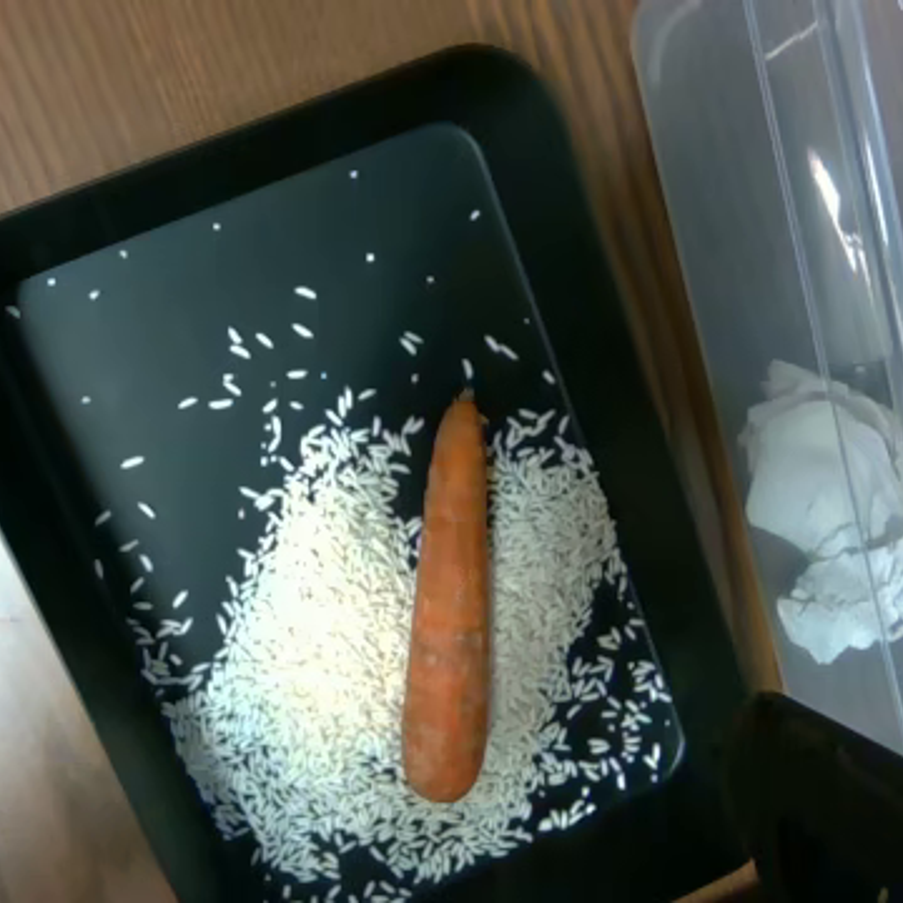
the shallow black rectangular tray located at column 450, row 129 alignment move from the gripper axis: 1.4 inches to the right and 2.0 inches up
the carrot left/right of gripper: Right
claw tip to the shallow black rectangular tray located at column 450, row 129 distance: 8.6 inches
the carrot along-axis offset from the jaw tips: 5.2 inches
